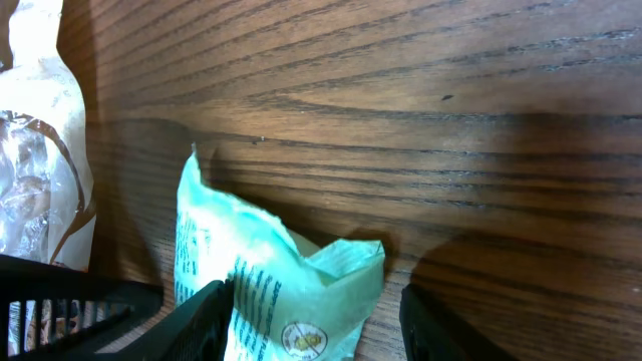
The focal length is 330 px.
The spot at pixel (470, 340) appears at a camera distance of 6 centimeters.
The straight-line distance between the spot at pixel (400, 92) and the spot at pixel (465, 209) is 4 centimeters.
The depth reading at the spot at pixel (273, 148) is 11 centimeters.
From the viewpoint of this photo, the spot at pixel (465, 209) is 9 centimeters away.
